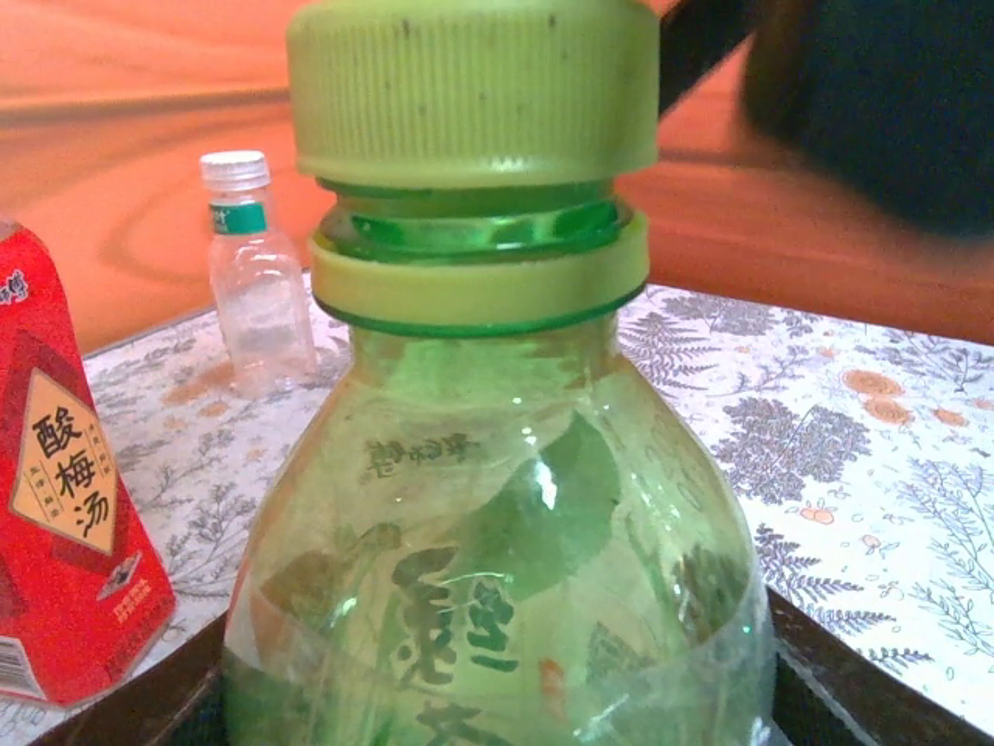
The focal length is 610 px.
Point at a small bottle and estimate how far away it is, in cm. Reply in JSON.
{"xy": [258, 305], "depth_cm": 40.8}
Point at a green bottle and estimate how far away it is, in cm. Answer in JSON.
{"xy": [497, 589], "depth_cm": 5.6}
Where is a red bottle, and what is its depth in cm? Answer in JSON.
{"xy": [61, 513], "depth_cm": 20.1}
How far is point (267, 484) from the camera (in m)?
0.348
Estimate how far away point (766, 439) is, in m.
0.386
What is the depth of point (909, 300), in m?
0.563
